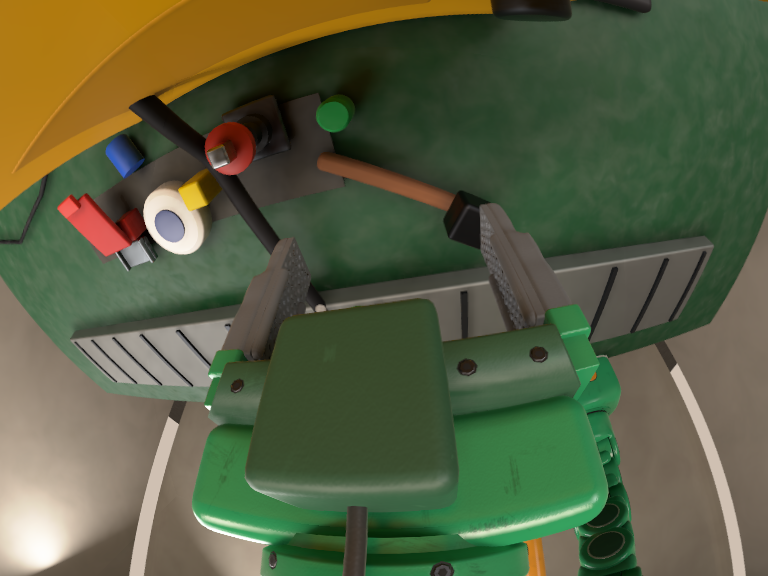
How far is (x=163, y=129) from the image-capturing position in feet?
0.619

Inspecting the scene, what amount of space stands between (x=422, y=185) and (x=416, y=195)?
0.014 m

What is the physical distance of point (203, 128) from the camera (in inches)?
11.70

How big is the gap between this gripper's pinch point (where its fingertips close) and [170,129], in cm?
22.0

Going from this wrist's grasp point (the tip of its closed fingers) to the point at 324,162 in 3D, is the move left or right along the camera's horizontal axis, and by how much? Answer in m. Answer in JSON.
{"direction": "left", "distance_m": 0.069}

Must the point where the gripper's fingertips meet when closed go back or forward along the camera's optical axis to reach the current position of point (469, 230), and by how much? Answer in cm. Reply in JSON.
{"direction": "forward", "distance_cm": 17.5}

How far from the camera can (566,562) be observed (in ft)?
3.255

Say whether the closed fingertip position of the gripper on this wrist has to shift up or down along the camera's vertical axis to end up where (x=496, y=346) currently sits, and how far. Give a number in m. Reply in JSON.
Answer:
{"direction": "down", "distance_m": 0.038}

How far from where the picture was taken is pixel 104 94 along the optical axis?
0.285 ft

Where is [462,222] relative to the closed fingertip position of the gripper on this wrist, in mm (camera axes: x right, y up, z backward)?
(84, 48, -168)

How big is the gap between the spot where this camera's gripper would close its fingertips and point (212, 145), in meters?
0.208

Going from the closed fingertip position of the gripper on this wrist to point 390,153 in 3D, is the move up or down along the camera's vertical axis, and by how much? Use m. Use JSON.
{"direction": "up", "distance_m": 0.133}

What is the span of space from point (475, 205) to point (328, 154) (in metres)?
0.173

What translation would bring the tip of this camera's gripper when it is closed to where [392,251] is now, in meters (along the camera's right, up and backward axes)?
(0.009, 0.027, -0.272)

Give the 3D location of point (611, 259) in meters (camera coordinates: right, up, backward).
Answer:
(0.362, 0.045, -0.393)

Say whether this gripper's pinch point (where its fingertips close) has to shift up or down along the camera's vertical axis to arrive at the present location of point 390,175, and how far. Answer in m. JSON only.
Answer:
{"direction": "up", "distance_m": 0.105}

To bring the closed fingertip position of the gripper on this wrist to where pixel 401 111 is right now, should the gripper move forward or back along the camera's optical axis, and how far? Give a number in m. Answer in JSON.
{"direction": "forward", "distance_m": 0.143}

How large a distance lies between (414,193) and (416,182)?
0.044 feet

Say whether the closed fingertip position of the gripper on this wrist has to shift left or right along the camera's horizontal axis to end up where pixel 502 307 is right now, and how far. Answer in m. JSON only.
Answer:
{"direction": "right", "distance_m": 0.046}

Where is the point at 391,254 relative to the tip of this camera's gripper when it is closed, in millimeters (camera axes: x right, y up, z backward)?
(8, 24, -275)
